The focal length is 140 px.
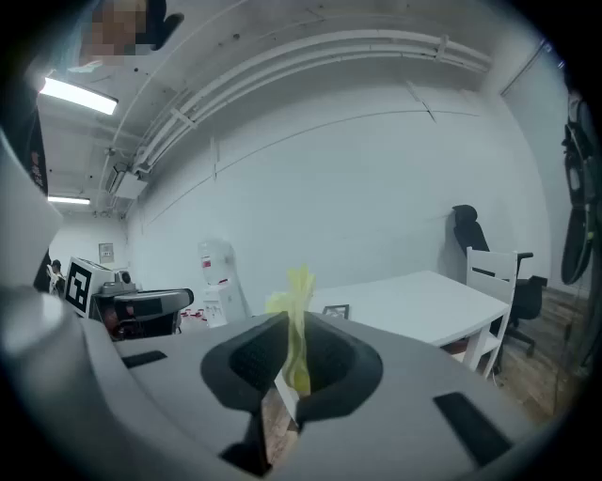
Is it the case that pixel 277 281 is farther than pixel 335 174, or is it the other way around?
pixel 277 281

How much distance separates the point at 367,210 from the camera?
3.442ft

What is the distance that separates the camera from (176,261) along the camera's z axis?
5.622ft

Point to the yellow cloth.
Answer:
[296, 318]

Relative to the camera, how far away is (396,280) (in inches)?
28.42

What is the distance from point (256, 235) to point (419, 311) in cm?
129.8

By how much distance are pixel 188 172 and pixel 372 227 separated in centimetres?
241.0

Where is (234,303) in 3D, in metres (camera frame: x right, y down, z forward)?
(-0.649, 0.620, 1.274)

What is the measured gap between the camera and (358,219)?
1070mm

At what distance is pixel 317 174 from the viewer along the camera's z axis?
3.780 ft

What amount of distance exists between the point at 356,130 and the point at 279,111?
871 millimetres

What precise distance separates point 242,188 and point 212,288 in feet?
3.412

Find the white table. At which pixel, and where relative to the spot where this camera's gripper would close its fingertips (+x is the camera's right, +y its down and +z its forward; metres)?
(424,311), offset (0.437, 0.188, 0.259)

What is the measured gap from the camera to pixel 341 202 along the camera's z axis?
43.44 inches

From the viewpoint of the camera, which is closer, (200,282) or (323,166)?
(323,166)

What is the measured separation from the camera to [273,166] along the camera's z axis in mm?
1261

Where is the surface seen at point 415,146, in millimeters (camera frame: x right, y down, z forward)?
(1014, -843, 900)

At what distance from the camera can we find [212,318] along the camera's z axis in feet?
3.801

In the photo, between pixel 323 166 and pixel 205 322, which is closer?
pixel 323 166
